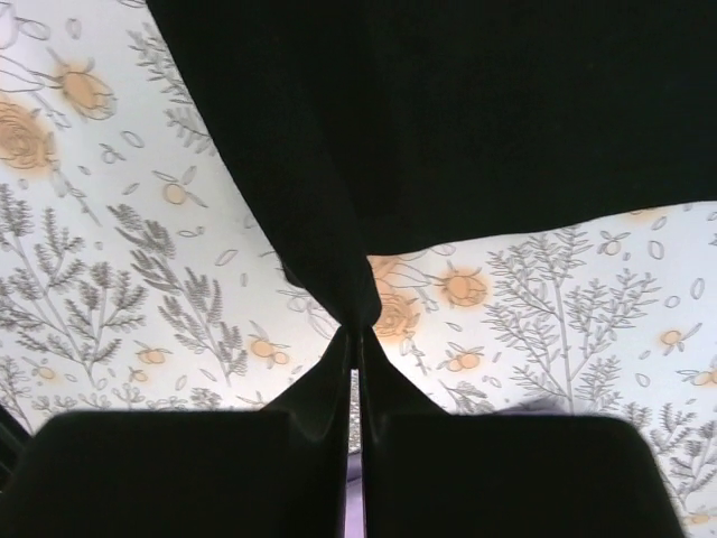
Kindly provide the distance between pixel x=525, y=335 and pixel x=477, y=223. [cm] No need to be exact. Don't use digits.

Seven centimetres.

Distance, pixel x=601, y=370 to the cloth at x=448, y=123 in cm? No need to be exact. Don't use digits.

Sixteen centimetres.

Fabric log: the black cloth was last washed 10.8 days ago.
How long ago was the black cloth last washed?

10.8 days ago

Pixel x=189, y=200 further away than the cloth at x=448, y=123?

Yes.

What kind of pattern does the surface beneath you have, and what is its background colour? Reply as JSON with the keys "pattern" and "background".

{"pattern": "floral", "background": "white"}

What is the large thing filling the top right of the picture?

It is a piece of plain black cloth.

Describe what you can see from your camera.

A black piece of fabric lies over a white surface printed with grey plants and orange flowers. My two dark gripper fingers come in from the bottom and meet at a corner of the fabric. A bit of something light purple shows behind and between the fingers.

